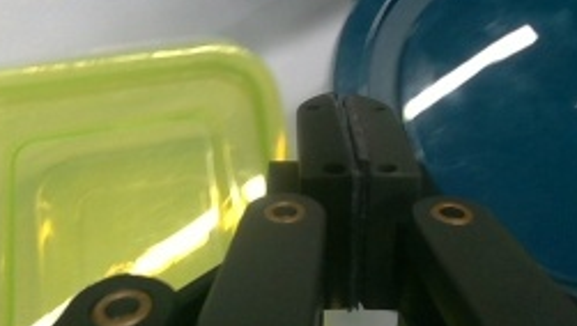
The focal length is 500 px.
Along the camera's viewing axis, the yellow-green rectangular container at (106, 184) is 201 mm out.
The spot at (350, 200) appears at a camera distance of 86 mm.
The estimated depth of the spot at (3, 308) from the camera is 180 mm.
By my estimate, the spot at (495, 274) is 64 mm from the camera.
From where the picture was taken, the spot at (272, 24) is about 230 mm away.
Relative to the camera, the spot at (240, 278) sits at a depth of 65 mm.
